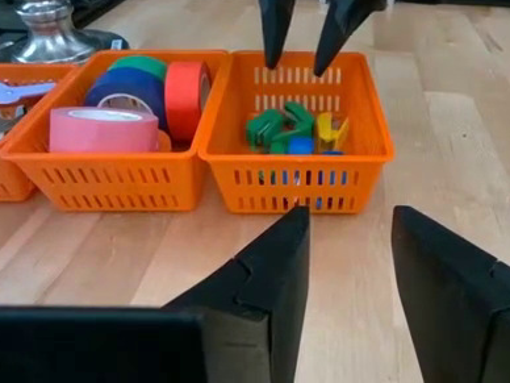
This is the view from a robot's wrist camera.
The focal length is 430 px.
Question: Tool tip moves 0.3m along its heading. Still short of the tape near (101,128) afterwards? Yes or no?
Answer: No.

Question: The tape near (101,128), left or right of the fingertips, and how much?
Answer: Lining my fingers up with the tape near (101,128) takes a sideways move of 138mm to the left.

